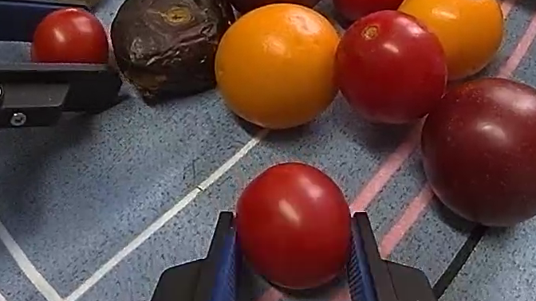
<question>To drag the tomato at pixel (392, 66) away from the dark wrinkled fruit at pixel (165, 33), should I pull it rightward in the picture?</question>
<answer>Yes</answer>
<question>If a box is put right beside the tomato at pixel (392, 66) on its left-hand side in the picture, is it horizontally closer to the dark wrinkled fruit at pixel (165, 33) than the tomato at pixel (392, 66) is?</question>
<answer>Yes</answer>
